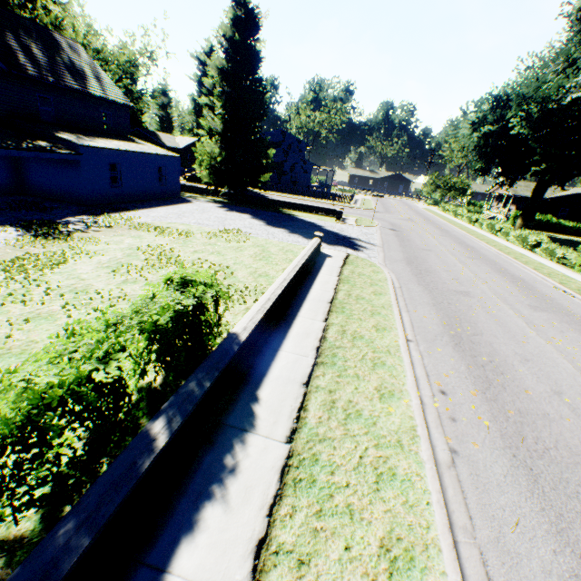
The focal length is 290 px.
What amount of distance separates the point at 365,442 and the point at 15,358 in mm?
6324

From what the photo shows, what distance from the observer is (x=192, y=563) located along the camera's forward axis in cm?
290

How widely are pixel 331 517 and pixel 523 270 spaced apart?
20.1 meters

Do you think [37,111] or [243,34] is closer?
[37,111]

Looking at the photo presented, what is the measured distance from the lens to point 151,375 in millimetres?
5352

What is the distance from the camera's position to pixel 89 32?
30281 millimetres

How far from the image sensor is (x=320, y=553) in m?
3.11

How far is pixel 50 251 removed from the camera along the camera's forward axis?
10.1m

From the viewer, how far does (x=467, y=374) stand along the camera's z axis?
672cm

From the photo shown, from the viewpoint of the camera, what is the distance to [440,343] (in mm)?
7902

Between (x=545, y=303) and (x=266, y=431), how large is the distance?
1363 cm

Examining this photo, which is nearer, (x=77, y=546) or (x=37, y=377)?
(x=77, y=546)

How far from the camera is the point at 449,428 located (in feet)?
16.8

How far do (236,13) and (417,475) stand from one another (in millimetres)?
30916

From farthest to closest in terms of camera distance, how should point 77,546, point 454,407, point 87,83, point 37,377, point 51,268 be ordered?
point 87,83 → point 51,268 → point 454,407 → point 37,377 → point 77,546

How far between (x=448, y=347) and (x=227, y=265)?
8029 mm

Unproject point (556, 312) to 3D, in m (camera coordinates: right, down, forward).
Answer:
(10.43, 0.87, 11.38)

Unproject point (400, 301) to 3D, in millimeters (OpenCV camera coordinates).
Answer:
(3918, 403, 10320)

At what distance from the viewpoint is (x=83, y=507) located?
8.43 ft

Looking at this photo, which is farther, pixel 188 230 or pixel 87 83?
pixel 87 83

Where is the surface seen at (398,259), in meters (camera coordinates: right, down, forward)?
(5.94, -1.71, 15.91)

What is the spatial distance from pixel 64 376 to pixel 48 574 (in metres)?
1.47

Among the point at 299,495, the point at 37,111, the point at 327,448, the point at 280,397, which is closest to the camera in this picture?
the point at 299,495
